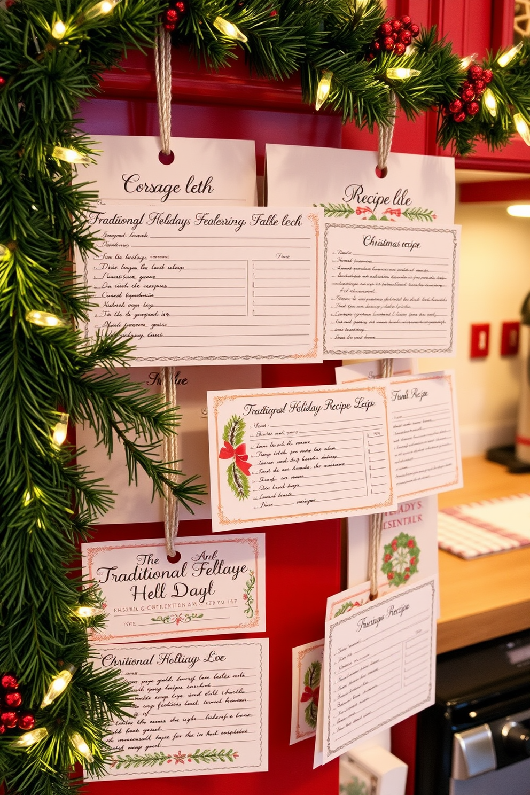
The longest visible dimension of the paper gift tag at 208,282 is 6.0 inches.
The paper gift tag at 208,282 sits 26.5 inches from the camera.
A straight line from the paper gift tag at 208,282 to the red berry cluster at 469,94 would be 8.6 inches long.
